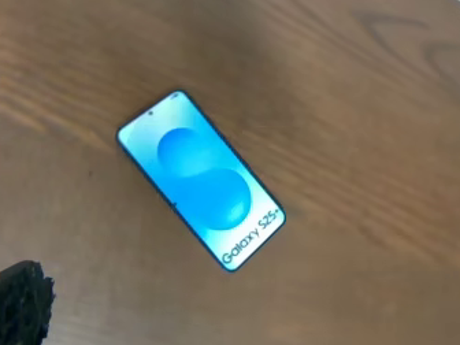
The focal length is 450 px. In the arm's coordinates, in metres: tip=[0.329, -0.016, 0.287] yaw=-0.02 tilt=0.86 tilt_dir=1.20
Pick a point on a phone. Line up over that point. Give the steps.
Phone: at (171, 140)
Where the gripper would land: (126, 286)
Offset right in the image ≈ 0.024 m
Offset up in the image ≈ 0.122 m
Image right, in the arm's axes = (cos(yaw), sin(yaw)) = (cos(-0.02), sin(-0.02)) = (1.000, -0.020)
Image up, in the arm's axes = (-sin(yaw), cos(yaw)) = (0.020, 1.000)
Move = offset right × image right + offset up × image up = 0.024 × (1.000, -0.020) + 0.122 × (0.020, 1.000) = (0.026, 0.122) m
Goal = tip + move = (0.329, -0.016) + (0.026, 0.122) = (0.355, 0.106) m
Length of the move = √(0.026² + 0.122²) = 0.125 m
Already lined up (within 0.02 m)? 0.125 ≥ 0.02, so no
